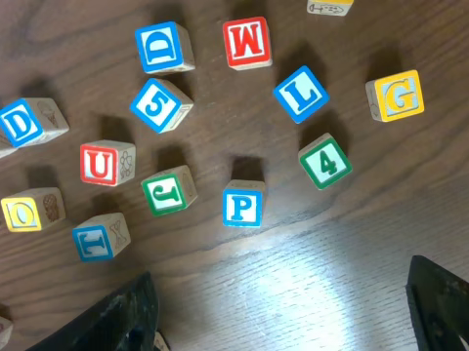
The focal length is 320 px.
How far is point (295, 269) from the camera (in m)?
0.288
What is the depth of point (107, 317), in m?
0.069
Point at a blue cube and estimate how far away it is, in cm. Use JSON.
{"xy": [163, 43], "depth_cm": 22.2}
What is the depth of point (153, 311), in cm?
9.3
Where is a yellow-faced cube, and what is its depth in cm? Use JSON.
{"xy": [33, 209], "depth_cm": 25.8}
